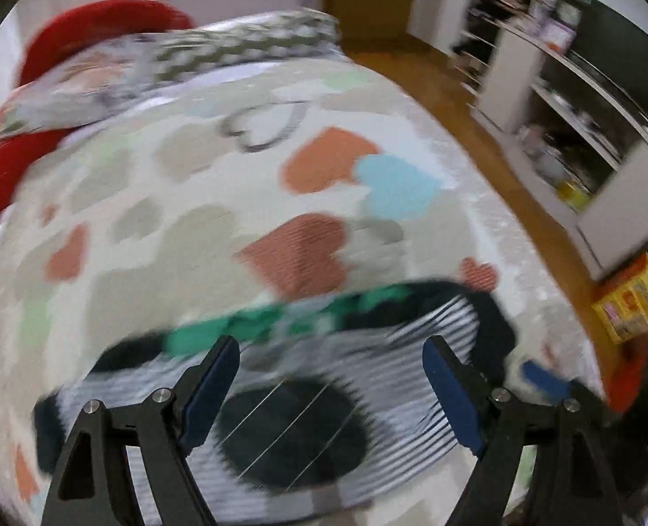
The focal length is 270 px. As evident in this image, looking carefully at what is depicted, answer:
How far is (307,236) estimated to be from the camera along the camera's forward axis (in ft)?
0.788

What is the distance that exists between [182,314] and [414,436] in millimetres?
206

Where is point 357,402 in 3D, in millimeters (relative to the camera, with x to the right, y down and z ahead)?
(23, 96, 170)

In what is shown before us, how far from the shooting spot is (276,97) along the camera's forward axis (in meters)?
0.358

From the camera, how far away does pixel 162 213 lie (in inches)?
10.04

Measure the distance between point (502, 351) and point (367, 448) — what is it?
126 mm

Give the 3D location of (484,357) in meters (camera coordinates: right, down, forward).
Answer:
(0.117, 0.070, 0.166)

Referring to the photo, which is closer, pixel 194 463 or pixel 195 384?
pixel 195 384

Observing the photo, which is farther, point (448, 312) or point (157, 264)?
point (157, 264)

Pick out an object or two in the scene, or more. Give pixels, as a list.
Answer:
- green band (290,317)
- yellow box (632,299)

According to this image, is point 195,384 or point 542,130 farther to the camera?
point 542,130

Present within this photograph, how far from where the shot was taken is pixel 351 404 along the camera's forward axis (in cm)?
17.0

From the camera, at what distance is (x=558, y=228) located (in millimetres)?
929

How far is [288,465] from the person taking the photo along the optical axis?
0.148 m

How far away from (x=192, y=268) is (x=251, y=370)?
0.109 m

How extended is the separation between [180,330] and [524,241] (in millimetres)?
363

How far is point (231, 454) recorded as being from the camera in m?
0.150

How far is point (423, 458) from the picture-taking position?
152 millimetres
